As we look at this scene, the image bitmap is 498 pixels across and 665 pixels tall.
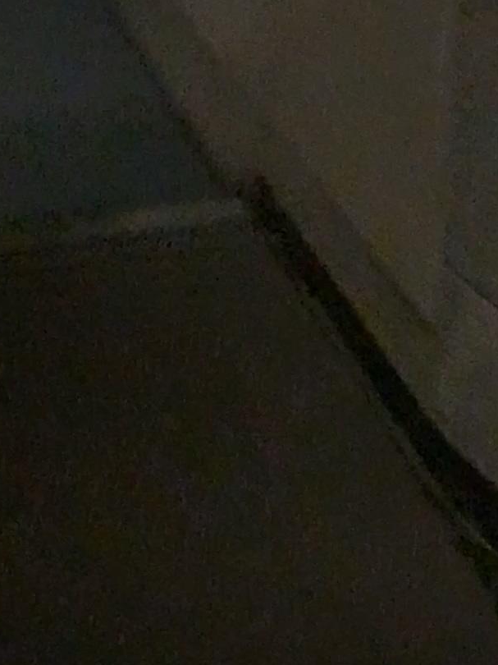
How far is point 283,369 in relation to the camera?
8.65ft

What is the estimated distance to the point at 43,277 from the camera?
2.95m

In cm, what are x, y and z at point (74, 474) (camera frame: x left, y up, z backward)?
(31, -25, -238)

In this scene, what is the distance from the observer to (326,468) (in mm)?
2373

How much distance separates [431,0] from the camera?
6.39 ft

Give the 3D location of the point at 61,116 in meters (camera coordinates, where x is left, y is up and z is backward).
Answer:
(0.53, 0.61, -3.71)

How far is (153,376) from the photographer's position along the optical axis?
8.63ft

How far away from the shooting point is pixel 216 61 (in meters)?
3.31

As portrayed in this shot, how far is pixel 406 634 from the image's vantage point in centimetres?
202

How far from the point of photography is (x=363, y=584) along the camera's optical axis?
2.12 m

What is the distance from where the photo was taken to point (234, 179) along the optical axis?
3.30m
